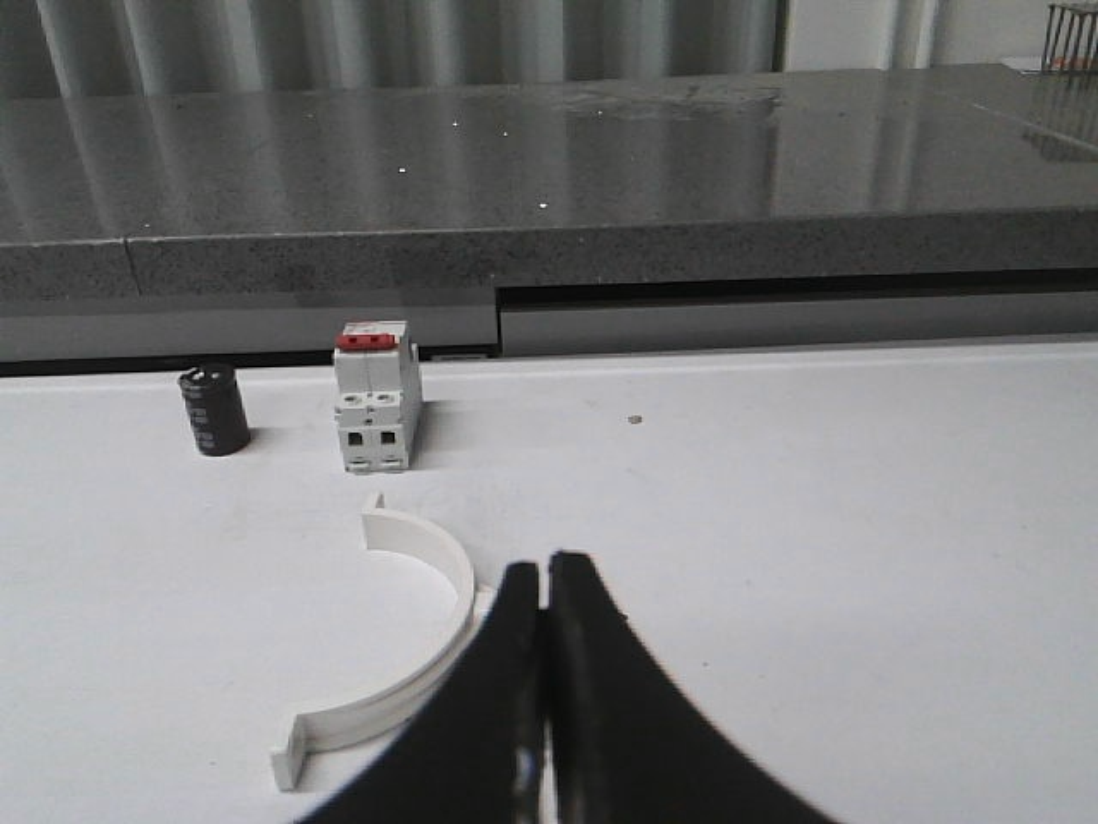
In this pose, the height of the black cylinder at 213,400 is 5 cm.
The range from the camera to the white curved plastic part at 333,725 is 31 cm.
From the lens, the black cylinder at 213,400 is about 47 cm away.
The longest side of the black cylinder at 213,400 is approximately 5 cm.
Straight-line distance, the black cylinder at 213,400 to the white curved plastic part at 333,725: 23 cm.
